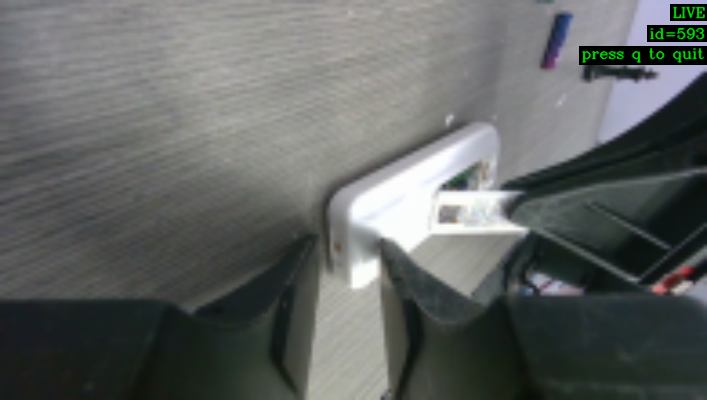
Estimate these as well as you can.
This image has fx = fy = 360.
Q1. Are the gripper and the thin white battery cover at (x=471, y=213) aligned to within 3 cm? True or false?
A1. false

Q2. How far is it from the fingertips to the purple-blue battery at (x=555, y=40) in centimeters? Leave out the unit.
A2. 25.5

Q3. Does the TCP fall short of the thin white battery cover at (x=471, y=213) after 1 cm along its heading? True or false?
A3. true

